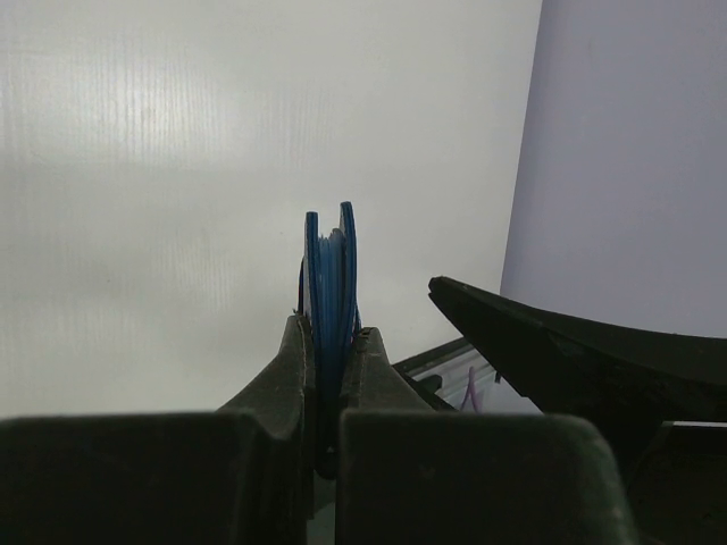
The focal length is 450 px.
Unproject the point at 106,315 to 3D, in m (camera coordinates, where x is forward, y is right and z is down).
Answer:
(0.308, -0.182, 0.026)

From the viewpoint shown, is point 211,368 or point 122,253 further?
point 211,368

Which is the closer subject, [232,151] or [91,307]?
[91,307]

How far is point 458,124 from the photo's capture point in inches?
22.55

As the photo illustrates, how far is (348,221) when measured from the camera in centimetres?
13.5

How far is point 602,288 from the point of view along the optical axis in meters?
0.697

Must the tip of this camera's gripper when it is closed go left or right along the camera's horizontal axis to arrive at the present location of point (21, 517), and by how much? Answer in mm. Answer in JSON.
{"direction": "left", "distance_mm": 16}

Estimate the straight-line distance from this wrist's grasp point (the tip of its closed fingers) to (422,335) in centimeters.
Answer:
48.2

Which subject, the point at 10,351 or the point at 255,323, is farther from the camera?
the point at 255,323

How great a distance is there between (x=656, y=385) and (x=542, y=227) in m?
0.666

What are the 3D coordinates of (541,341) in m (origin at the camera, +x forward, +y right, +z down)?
(0.150, 0.059, 0.021)

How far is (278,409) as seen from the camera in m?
0.077

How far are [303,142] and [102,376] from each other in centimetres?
24.8

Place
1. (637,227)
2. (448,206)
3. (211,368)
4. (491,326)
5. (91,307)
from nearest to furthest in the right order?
1. (491,326)
2. (91,307)
3. (211,368)
4. (448,206)
5. (637,227)

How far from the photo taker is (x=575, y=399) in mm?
151

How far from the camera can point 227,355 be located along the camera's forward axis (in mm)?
390

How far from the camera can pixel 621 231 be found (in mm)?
669

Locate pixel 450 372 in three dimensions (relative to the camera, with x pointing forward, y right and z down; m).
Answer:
(0.705, 0.133, 0.150)

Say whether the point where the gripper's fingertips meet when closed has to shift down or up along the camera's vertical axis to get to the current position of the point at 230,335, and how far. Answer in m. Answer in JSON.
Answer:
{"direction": "down", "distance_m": 0.031}

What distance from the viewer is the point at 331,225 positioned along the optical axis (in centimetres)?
44.7

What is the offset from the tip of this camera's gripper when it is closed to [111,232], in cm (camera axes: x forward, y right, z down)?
(14.9, -16.6, -5.0)

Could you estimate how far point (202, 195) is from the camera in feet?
1.116

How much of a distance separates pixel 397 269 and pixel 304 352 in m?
0.440

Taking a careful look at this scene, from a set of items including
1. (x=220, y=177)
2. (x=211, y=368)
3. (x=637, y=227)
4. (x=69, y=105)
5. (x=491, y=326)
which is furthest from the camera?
(x=637, y=227)

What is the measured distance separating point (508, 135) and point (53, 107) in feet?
1.941

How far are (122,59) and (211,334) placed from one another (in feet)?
0.690

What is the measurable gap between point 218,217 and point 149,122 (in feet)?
0.277
